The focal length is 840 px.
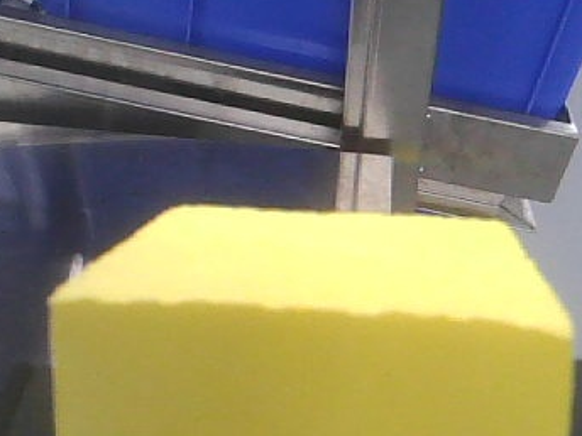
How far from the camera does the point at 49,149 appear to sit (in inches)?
24.20

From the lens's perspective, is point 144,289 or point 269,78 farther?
point 269,78

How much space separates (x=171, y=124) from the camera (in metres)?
0.659

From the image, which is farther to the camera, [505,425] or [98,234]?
[98,234]

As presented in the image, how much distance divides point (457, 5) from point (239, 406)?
60.6cm

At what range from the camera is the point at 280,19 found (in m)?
0.674

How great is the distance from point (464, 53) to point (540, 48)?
0.196 feet

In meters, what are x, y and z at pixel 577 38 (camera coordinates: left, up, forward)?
(-0.227, 0.143, 0.657)

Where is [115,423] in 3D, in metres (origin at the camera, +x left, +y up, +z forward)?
(0.018, -0.021, 0.086)

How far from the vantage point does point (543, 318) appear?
0.084m

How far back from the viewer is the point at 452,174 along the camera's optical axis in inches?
27.54

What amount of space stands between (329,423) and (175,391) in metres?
0.017

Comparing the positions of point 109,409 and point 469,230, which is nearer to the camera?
point 109,409

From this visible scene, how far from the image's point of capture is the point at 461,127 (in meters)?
0.672

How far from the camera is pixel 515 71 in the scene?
67.7 centimetres

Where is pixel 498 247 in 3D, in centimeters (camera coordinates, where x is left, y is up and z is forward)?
(-2.8, -0.4, 11.4)

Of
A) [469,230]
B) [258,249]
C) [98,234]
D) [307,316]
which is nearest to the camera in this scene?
[307,316]

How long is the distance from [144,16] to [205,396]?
0.638 m

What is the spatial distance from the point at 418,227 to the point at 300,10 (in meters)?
0.565

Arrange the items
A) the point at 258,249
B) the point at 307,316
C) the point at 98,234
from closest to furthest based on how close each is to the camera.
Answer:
the point at 307,316 → the point at 258,249 → the point at 98,234

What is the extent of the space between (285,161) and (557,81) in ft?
0.795

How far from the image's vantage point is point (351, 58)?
60.8cm

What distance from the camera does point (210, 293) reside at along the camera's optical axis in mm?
84
